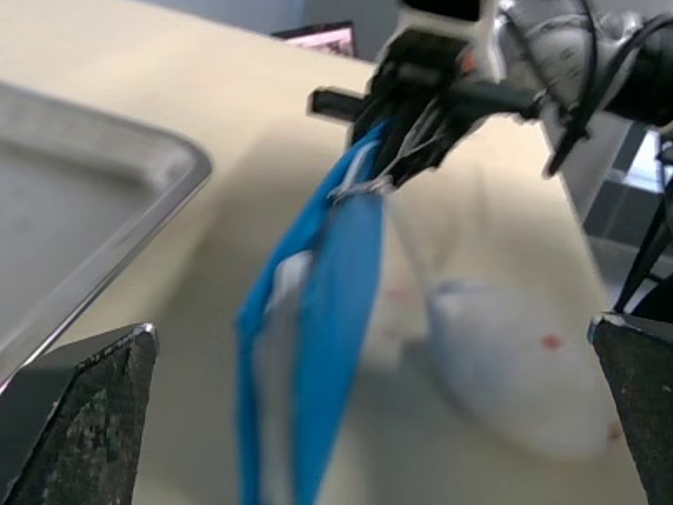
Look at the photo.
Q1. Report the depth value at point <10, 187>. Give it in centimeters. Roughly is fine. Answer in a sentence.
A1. Point <10, 187> sits about 35 centimeters away.

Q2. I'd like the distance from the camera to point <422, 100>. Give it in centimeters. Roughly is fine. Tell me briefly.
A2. 31 centimeters from the camera.

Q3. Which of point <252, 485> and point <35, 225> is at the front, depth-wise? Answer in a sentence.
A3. Pretty sure it's point <252, 485>.

